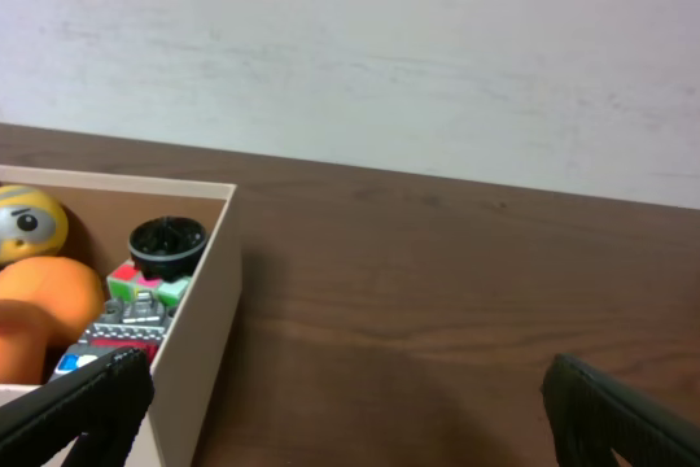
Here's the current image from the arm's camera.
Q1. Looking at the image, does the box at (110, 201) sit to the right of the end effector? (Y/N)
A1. N

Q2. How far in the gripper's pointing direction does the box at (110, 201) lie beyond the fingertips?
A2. Looks like 21.8 centimetres.

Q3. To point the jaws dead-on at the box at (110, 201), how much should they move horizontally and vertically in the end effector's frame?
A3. It's 17.3 centimetres left and 3.7 centimetres down in the gripper's frame.

